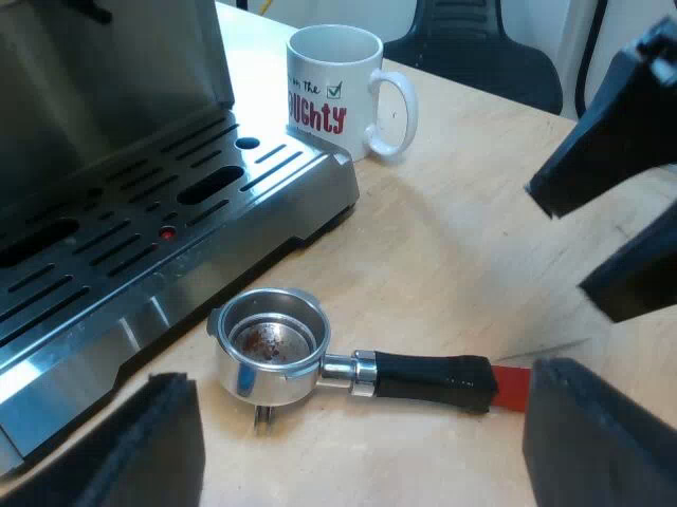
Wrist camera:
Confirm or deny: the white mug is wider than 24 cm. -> No.
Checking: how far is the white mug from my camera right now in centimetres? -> Around 51.4 cm.
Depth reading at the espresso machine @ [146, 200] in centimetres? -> Around 42.6 cm.
